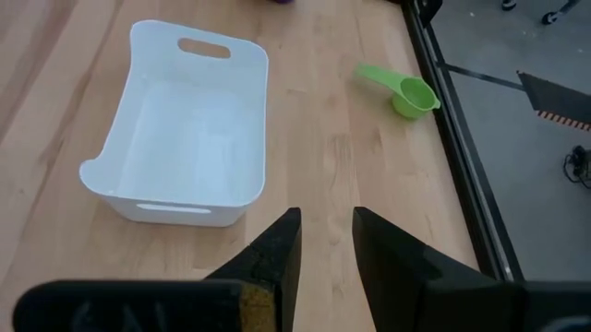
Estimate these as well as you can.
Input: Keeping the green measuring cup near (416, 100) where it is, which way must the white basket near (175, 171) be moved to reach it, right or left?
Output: right
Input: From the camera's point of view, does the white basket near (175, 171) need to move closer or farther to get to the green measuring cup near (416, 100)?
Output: farther
